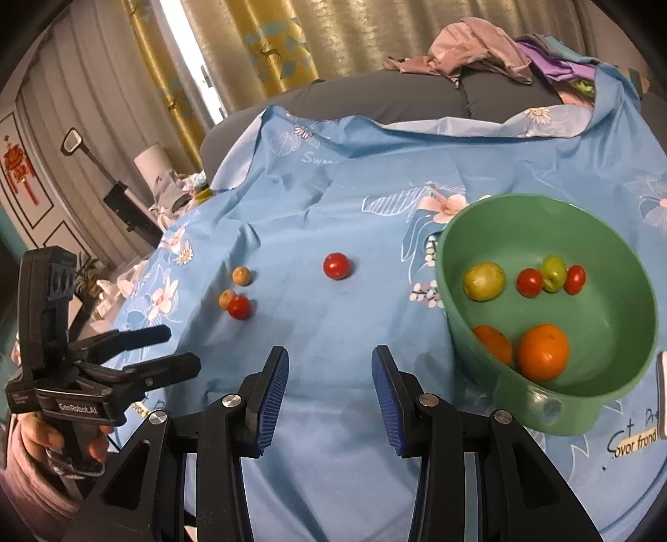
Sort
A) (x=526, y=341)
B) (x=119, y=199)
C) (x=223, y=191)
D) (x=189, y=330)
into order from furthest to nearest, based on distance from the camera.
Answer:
(x=119, y=199) → (x=223, y=191) → (x=189, y=330) → (x=526, y=341)

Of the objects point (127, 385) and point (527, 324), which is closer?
point (127, 385)

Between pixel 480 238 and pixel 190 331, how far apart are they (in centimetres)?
33.2

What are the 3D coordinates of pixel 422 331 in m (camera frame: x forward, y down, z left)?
(0.190, 0.035, -0.071)

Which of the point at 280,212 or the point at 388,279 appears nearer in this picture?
the point at 388,279

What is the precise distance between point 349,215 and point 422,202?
0.340 ft

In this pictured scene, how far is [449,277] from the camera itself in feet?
0.638

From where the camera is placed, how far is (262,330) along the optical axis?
0.909 feet

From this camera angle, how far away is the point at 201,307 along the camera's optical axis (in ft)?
0.962

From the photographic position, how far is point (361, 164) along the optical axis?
50.5cm

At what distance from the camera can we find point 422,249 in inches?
10.33

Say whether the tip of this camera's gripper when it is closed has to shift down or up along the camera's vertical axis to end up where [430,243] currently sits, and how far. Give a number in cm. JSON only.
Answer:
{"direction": "up", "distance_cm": 7.9}

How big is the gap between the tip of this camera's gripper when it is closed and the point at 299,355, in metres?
0.120

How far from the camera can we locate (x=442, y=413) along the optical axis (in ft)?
0.229

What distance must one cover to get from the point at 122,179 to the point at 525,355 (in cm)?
189.1

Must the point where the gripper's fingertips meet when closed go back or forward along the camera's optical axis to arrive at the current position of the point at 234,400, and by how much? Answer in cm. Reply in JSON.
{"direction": "back", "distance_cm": 5.4}

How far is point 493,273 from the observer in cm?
19.8

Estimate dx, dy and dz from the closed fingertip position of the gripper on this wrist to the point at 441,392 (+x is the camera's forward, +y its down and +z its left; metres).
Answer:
(0.020, 0.034, -0.071)

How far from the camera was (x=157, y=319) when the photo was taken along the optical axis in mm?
350

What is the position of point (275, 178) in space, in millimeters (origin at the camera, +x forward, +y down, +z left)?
(531, -241, 128)

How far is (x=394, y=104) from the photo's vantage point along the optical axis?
0.471 m

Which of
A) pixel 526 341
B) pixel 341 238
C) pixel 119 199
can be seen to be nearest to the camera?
pixel 526 341

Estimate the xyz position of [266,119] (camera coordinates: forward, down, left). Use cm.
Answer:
(53.7, -42.3, 16.7)

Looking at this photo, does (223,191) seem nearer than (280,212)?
No

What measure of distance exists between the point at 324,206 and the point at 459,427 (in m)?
0.343

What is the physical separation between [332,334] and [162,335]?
0.172m

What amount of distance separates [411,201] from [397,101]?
0.350 metres
